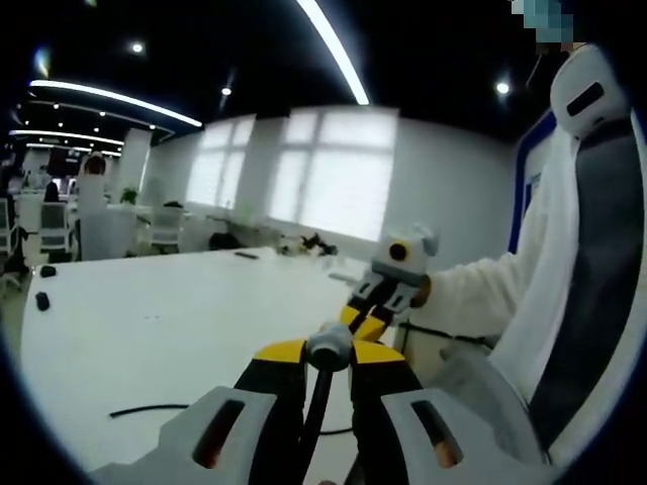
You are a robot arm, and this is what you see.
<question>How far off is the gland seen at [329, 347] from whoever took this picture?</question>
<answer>Around 92 millimeters.</answer>
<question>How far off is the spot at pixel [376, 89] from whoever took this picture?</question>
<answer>Around 2198 millimeters.</answer>
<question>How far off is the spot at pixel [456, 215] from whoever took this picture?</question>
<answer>Around 2028 millimeters.</answer>
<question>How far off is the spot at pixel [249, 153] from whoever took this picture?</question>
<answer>Around 2949 millimeters.</answer>
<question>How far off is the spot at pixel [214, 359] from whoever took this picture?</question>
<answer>Around 391 millimeters.</answer>
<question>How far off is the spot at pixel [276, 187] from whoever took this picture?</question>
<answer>Around 2802 millimeters.</answer>
